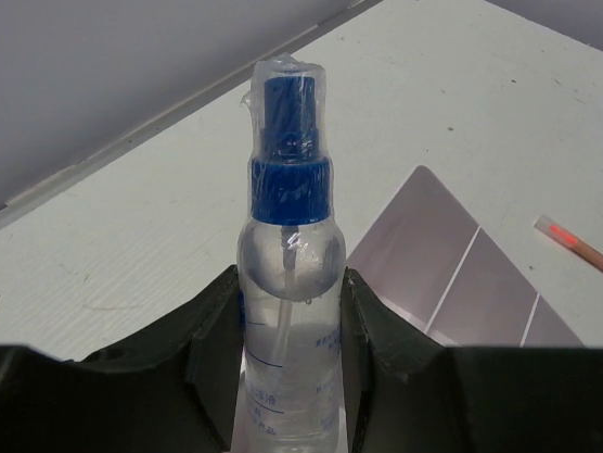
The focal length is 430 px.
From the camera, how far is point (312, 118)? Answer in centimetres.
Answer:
11.3 centimetres
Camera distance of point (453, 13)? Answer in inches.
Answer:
26.6 inches
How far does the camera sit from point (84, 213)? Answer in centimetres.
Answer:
35.0 centimetres
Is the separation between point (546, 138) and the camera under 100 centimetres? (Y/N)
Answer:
Y
